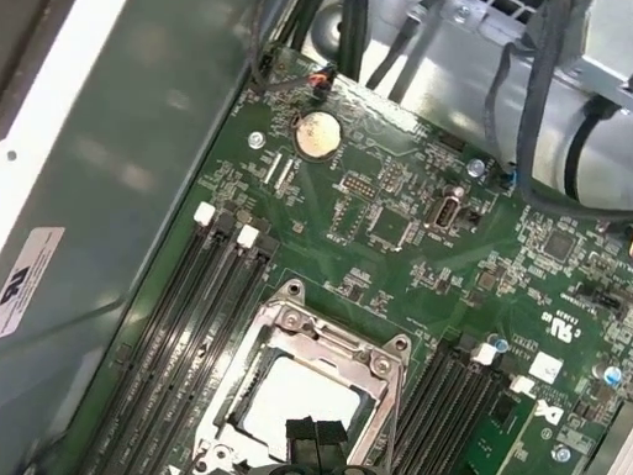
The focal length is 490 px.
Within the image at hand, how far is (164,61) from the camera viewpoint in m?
0.132

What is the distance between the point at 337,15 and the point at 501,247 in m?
0.137

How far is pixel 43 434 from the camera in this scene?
0.204 metres

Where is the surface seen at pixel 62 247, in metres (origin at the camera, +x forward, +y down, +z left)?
(0.125, 0.003, 0.067)

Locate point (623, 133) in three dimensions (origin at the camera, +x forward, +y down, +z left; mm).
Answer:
(253, -52, -153)

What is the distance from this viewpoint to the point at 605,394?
9.23 inches

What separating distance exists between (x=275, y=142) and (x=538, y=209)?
128 millimetres

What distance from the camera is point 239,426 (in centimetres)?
22.1

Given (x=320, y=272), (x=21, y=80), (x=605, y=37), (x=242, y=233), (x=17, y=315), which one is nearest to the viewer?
(x=21, y=80)

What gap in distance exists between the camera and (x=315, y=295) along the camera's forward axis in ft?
0.751

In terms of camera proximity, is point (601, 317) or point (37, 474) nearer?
point (37, 474)

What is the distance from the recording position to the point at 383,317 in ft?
0.759

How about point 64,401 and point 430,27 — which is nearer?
point 64,401

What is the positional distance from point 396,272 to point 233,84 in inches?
4.46

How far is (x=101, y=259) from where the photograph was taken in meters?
0.161

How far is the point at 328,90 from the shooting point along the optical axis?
228mm

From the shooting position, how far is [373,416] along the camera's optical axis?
0.743 feet

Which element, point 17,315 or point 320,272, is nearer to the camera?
point 17,315

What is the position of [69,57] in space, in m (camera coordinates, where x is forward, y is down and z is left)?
(0.074, -0.028, 0.038)

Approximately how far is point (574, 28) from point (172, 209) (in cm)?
16.5

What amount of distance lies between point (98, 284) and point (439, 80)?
185mm

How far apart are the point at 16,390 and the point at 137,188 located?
7.4 cm

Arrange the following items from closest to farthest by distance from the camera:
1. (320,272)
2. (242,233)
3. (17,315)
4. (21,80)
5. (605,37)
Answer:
(21,80)
(17,315)
(605,37)
(242,233)
(320,272)
